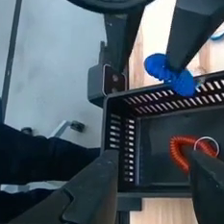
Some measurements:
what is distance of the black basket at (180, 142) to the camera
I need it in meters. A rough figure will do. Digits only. 0.34
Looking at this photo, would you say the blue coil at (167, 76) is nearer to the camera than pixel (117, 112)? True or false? true
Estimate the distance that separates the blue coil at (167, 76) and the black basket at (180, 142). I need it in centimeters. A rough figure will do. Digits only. 13
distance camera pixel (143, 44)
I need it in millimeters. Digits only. 416
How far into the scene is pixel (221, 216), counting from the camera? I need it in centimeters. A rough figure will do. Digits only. 8
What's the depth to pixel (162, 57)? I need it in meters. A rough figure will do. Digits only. 0.24
